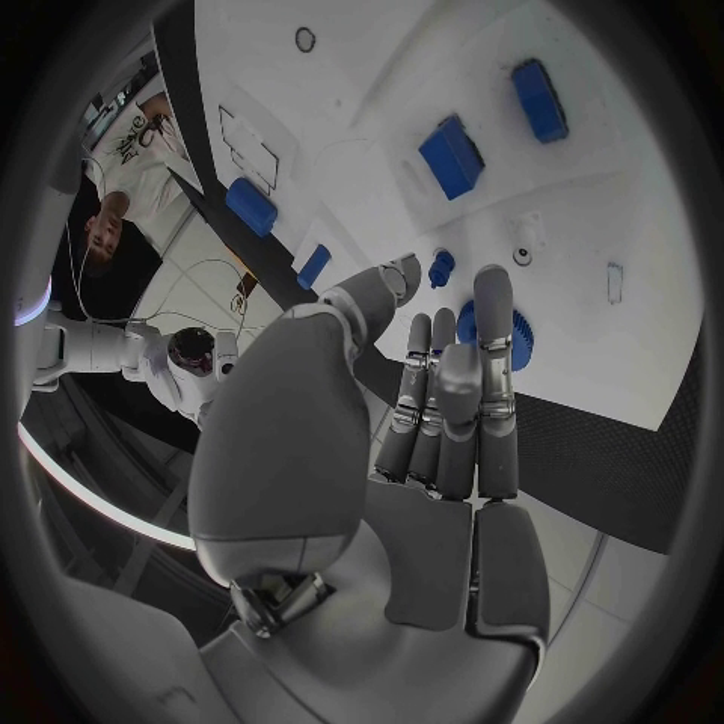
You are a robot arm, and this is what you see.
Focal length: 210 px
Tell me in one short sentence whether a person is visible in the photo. Yes, a person is visible on the left side.
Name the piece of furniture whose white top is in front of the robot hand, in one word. Table
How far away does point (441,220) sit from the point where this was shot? I'd estimate 99 mm.
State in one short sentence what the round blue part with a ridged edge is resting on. The round blue part is on the white tabletop.
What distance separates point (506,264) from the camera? 95 mm from the camera.
